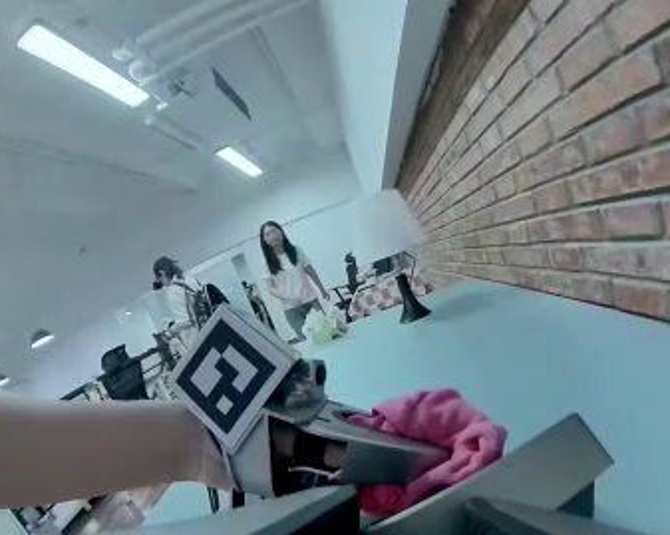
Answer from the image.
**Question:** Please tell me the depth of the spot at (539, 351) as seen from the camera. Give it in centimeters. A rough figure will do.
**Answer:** 35 cm

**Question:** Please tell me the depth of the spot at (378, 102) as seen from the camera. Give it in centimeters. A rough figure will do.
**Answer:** 113 cm

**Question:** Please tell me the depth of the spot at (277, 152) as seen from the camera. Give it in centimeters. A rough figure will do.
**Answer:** 491 cm

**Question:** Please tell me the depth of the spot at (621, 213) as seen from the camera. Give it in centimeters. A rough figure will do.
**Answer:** 31 cm

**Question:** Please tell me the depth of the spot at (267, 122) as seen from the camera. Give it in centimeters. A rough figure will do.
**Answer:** 399 cm

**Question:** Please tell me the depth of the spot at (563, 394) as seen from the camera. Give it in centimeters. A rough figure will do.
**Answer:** 24 cm

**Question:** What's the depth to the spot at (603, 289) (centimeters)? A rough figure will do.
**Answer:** 37 cm

